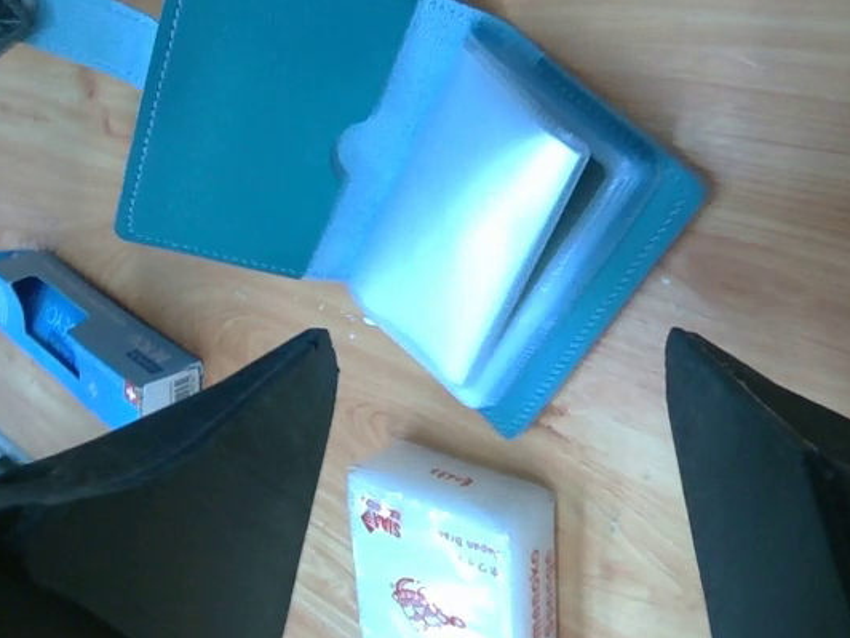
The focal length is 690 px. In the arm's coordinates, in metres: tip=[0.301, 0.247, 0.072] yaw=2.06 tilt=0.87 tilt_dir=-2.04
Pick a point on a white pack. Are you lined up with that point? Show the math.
White pack: at (452, 520)
Where the gripper would land if it went straight down: (575, 301)
Gap right in the picture ~ -0.033 m
Gap up in the picture ~ -0.070 m
Picture right, in the arm's axes = (cos(yaw), sin(yaw)) = (cos(2.06), sin(2.06)) = (-0.470, 0.883)
Picture up, in the arm's axes = (-sin(yaw), cos(yaw)) = (-0.883, -0.470)
Move = gap right * picture right + gap up * picture up = -0.033 * (-0.470, 0.883) + (-0.070) * (-0.883, -0.470) = (0.077, 0.004) m
New position = tip + move = (0.301, 0.247) + (0.077, 0.004) = (0.378, 0.251) m
Length of the move = sqrt(0.077**2 + 0.004**2) = 0.077 m
Lined up (within 0.02 m)? 0.077 >= 0.02, so no
